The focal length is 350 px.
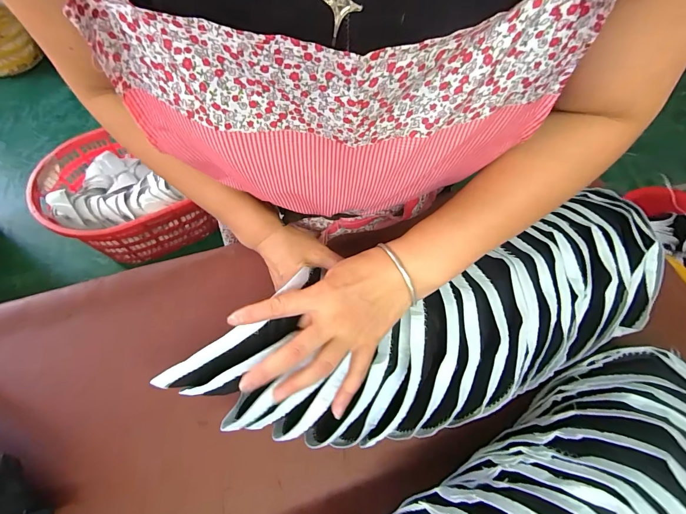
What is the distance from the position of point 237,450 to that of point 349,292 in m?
0.279

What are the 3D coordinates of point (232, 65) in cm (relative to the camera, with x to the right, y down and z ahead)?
(-5.9, -10.3, 18.7)

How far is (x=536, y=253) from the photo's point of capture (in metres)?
0.401

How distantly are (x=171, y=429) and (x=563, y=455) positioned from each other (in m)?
0.436

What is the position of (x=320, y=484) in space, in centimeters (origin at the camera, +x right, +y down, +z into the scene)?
(-2.7, 27.4, 41.8)

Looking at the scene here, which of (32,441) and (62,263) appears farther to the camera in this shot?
(62,263)

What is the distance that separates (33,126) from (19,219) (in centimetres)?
51.2

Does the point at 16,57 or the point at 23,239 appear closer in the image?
the point at 23,239

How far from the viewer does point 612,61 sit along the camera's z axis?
0.258m

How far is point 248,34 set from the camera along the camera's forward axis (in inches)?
6.47

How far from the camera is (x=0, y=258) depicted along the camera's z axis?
1.252m

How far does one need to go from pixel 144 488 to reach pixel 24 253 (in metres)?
1.302

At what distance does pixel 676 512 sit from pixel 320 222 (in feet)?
1.396

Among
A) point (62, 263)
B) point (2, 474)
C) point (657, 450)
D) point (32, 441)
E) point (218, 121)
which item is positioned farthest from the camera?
point (62, 263)

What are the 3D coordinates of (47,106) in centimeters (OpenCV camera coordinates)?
(-137.2, -70.2, 161.5)

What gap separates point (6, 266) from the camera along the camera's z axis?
49.07 inches

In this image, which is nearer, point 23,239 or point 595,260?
point 595,260

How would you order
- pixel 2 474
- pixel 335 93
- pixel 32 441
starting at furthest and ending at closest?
pixel 32 441 > pixel 2 474 > pixel 335 93

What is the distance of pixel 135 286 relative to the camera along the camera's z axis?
52.2 cm

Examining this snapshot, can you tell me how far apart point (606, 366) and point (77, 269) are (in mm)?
1532

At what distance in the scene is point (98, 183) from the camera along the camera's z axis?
1.205 metres

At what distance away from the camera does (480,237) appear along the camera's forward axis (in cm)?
30.5

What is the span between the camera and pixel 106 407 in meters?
0.448
